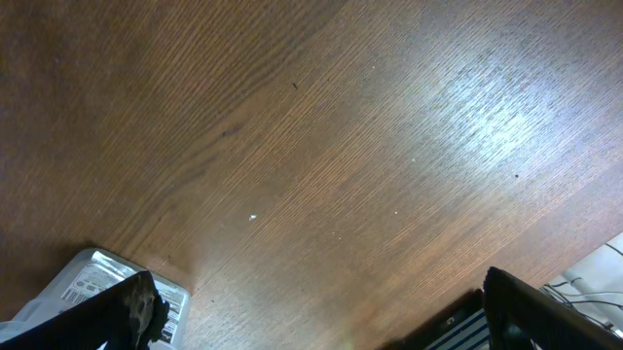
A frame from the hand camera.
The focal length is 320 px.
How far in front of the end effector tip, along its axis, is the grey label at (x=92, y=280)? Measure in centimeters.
12.4 centimeters
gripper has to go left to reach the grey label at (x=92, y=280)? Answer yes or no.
yes
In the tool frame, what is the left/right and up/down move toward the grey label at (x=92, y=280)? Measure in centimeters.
left: 17.8 centimeters; down: 11.5 centimeters
